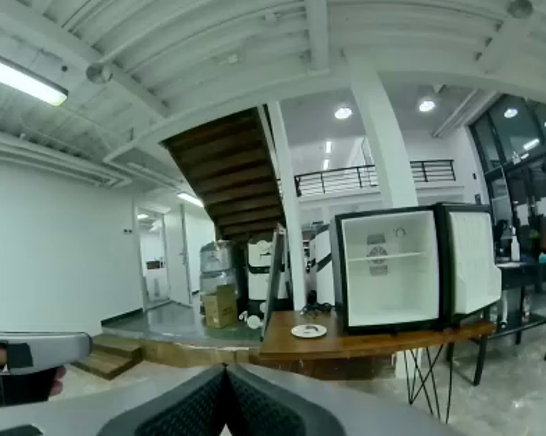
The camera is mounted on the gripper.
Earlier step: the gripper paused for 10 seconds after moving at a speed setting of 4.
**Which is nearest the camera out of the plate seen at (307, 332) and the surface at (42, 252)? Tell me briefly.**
It's the plate seen at (307, 332).

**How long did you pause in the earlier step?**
I paused for 10 seconds.

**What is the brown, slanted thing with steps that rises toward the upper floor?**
A staircase

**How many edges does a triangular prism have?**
A triangular prism has nine edges.

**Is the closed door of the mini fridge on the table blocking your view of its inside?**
No, the mini fridge's door is open, so its inside can be seen.

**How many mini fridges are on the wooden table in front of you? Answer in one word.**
One

